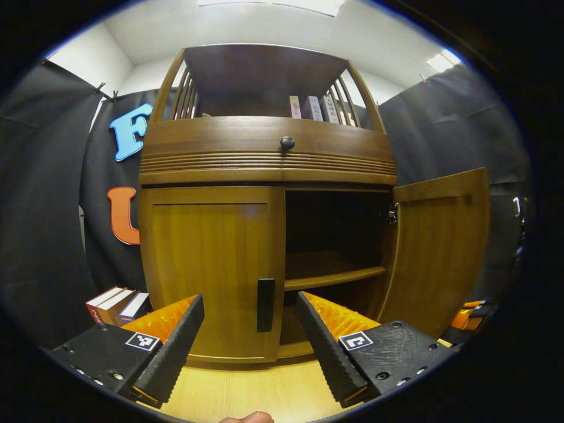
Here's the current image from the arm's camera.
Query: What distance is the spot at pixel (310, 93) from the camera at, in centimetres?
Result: 66.6
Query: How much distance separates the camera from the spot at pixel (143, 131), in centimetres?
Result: 62.9
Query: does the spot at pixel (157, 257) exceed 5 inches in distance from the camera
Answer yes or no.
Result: Yes.
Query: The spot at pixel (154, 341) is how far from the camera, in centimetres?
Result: 5.4
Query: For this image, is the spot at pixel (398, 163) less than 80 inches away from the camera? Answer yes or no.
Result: Yes.
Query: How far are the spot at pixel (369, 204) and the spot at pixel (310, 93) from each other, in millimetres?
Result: 597
